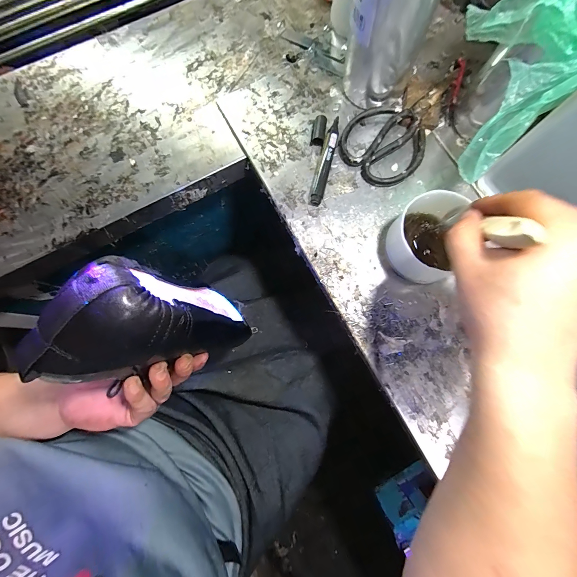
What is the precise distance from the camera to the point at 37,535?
20.8cm

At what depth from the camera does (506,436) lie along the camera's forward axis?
0.155 metres

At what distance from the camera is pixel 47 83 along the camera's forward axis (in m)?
0.417

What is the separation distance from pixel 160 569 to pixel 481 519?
10.27 inches

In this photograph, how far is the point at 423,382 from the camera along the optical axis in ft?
1.067

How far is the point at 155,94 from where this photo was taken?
1.337 ft

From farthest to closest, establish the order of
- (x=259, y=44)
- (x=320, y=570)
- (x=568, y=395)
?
(x=320, y=570) → (x=259, y=44) → (x=568, y=395)

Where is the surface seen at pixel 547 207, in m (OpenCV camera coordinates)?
(0.153, -0.048, 0.165)

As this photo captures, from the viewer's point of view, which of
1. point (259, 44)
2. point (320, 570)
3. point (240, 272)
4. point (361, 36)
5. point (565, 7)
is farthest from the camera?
point (320, 570)

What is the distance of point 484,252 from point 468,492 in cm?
14.8

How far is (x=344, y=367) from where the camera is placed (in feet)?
1.664

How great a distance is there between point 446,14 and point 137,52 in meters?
0.475

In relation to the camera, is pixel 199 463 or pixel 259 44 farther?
pixel 259 44

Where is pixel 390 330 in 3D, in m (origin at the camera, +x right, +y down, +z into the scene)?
(0.122, 0.051, 0.335)

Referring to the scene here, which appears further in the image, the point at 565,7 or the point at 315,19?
the point at 315,19

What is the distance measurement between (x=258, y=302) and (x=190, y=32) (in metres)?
0.445

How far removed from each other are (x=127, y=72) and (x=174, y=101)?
0.098 m

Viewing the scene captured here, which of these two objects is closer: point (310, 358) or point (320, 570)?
point (310, 358)

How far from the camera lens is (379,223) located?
36.1 cm

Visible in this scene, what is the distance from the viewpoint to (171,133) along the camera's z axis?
1.294ft

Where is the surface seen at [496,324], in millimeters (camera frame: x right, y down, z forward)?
(124, 21, 167)

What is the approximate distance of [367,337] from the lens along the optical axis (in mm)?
335

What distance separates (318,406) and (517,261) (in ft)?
1.291
